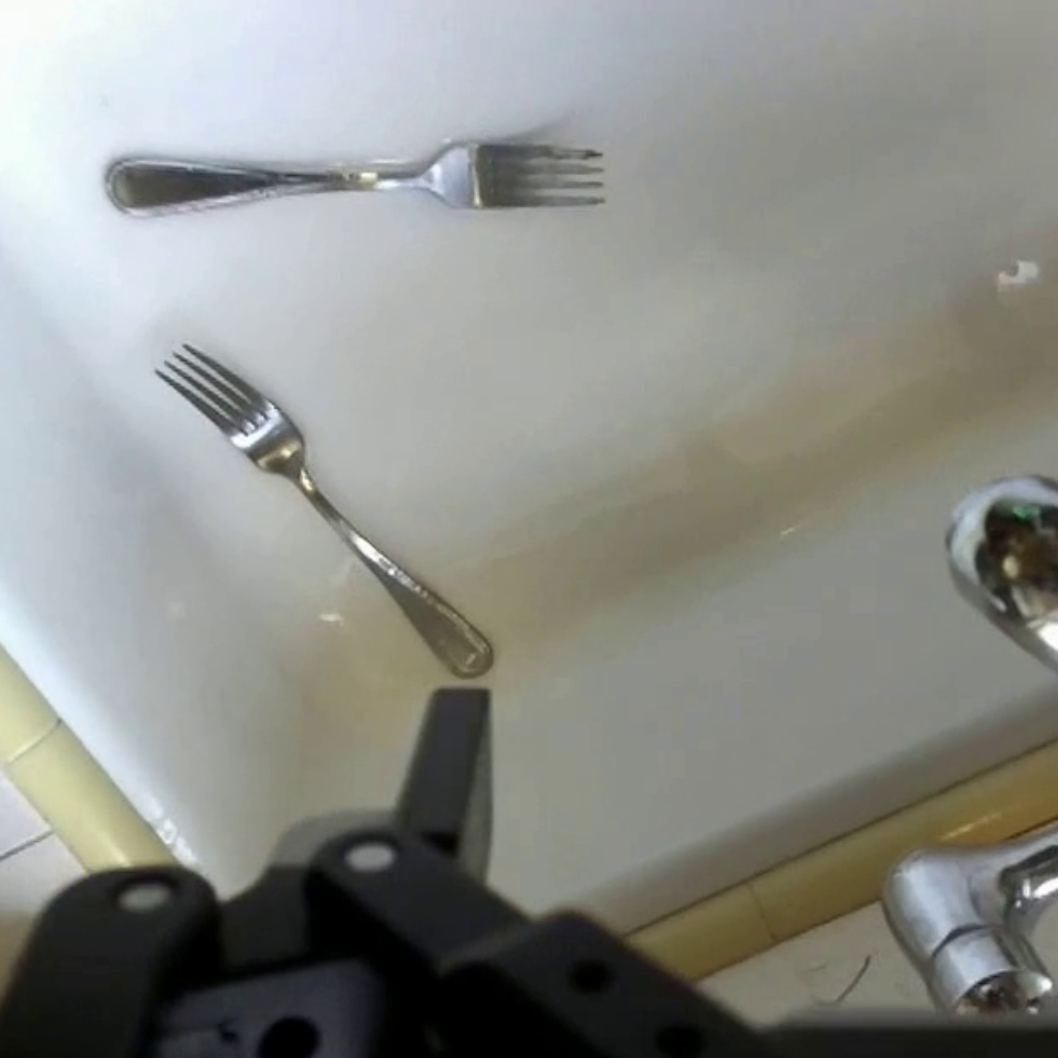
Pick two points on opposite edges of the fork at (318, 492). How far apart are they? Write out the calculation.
Physical size ≈ 20.9 cm
Edge pixels: (178, 351), (489, 664)
Size in pixels = √((489 - 178)² + (664 - 351)²) = 441 px
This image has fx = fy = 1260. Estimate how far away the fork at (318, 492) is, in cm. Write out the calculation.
Distance from the camera = focal length × physical size / size in pixels = 1260 × 20.9 / 441 = 59.7 cm
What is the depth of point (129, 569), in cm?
52.8
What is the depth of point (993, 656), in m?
0.520
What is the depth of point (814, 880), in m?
0.507
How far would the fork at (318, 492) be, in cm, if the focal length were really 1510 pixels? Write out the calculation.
Distance from the camera = focal length × physical size / size in pixels = 1510 × 20.9 / 441 = 71.6 cm
